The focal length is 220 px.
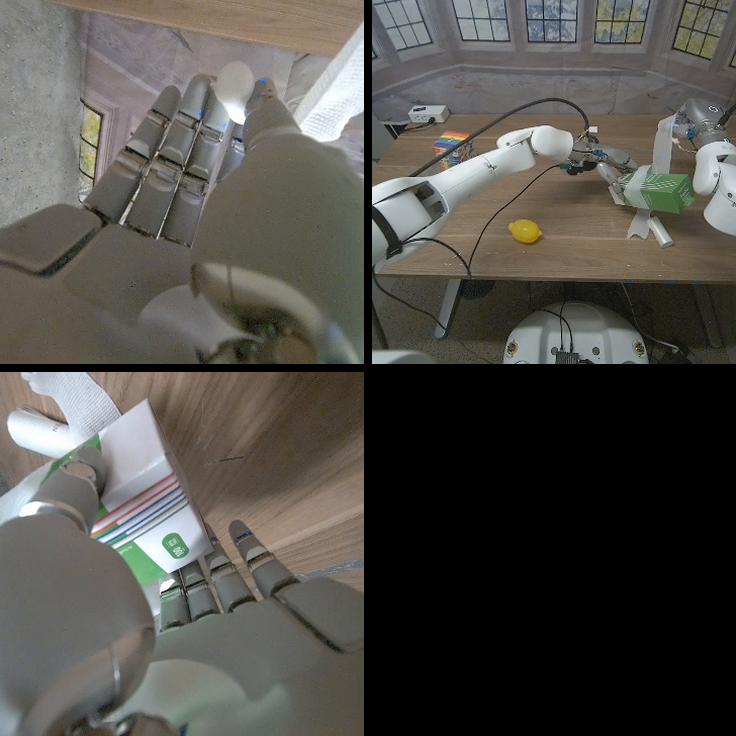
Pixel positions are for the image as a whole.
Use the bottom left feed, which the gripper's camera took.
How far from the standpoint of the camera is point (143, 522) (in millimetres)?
116

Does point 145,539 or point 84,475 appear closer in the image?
point 84,475

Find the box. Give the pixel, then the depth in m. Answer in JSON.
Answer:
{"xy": [135, 473], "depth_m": 0.098}

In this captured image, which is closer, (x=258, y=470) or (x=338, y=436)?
(x=338, y=436)

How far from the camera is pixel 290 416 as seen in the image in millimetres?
151

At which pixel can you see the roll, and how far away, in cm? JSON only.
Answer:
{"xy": [40, 431], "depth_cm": 21.1}

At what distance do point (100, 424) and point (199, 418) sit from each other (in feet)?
0.306

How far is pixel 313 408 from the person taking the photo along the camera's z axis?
14.4cm

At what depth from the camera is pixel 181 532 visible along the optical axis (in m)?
0.126

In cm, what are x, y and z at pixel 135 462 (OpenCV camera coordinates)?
(-2.1, -3.8, 10.1)

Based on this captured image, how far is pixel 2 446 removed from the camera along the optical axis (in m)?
0.289

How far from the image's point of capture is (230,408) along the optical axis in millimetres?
159

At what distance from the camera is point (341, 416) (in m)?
0.143

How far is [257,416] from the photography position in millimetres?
158

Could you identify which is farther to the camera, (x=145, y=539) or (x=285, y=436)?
(x=285, y=436)

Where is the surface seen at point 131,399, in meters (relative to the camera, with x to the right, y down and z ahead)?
(-0.040, -0.110, 0.176)

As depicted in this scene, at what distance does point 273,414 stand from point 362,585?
0.261 meters

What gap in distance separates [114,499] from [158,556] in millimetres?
43

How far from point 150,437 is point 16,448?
0.907ft
